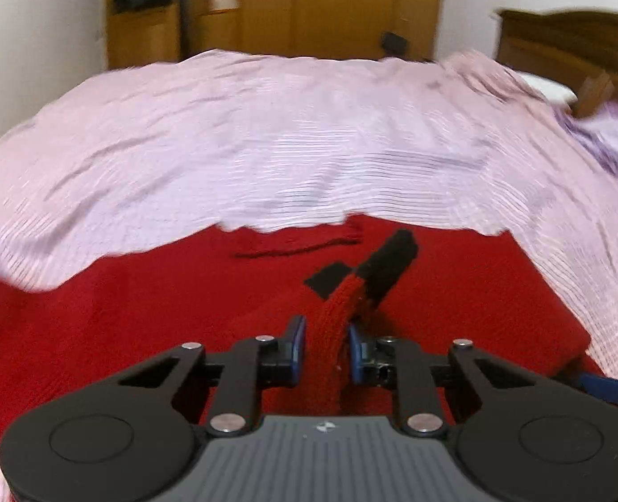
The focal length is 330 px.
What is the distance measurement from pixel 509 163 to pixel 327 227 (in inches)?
15.49

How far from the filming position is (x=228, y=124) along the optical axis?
556 millimetres

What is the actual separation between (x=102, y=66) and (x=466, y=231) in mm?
3680

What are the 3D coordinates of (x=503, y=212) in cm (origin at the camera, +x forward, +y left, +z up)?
(38.0, -25.0, 5.0)

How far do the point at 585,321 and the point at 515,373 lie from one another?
0.859 feet

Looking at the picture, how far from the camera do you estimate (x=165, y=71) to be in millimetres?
992

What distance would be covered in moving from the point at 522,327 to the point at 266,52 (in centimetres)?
271.4

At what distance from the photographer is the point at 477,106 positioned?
761 mm

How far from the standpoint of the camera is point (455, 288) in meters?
0.26

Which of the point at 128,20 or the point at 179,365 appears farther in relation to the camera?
the point at 128,20

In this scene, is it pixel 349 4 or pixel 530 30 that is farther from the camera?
pixel 349 4

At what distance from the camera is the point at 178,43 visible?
2.46 m

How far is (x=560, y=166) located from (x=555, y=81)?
1.04 meters

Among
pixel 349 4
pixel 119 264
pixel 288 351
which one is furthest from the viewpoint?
pixel 349 4

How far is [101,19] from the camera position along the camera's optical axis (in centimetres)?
224.8

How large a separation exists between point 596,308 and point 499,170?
0.29 metres

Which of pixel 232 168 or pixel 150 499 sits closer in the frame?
pixel 150 499

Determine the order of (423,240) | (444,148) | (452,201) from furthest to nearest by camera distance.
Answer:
(444,148)
(452,201)
(423,240)

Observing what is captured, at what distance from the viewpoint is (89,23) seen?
2.06 m

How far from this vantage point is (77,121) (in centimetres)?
59.7

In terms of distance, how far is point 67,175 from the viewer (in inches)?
15.40

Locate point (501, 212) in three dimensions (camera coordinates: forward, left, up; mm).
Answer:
(380, -248, 50)

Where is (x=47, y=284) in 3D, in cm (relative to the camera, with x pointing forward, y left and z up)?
(24.3, 24.7, -3.2)
